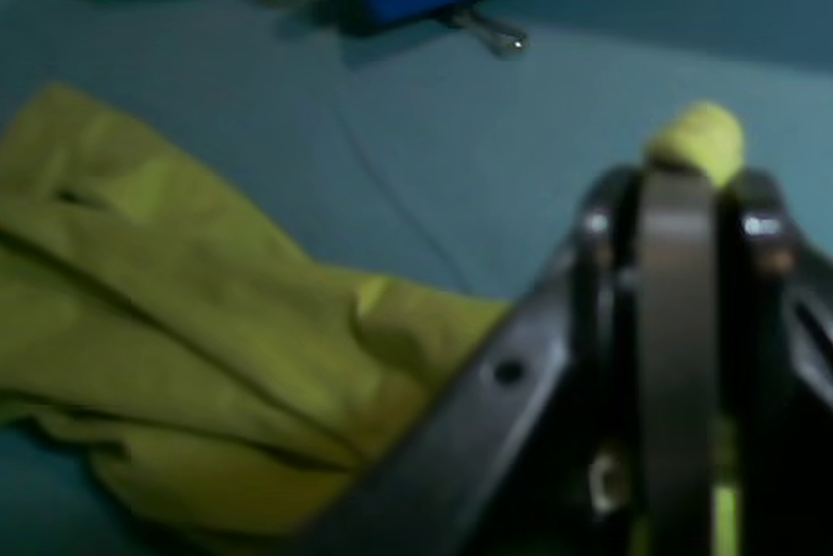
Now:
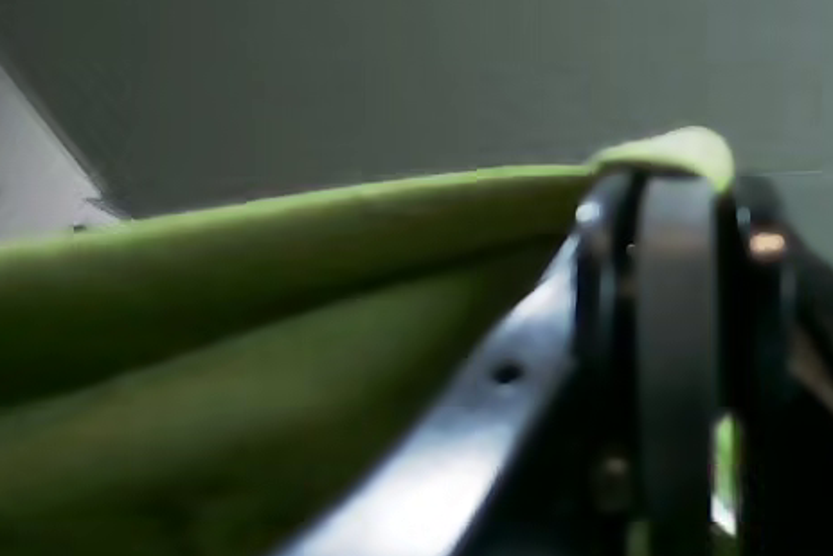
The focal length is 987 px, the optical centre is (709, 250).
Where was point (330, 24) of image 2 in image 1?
out of view
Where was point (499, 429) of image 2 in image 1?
on the gripper
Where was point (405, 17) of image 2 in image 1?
out of view
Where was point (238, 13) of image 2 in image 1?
out of view
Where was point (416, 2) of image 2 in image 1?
out of view
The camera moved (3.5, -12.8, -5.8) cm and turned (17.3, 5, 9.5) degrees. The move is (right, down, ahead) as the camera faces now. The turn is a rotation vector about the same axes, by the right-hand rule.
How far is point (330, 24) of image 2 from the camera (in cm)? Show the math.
Same point in image 1: out of view, so can't triangulate
Depth by eye ≈ 56.1 cm
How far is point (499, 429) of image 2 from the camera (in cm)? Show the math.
Same point in image 1: it moves with the camera, so can't triangulate
Depth by eye ≈ 7.6 cm
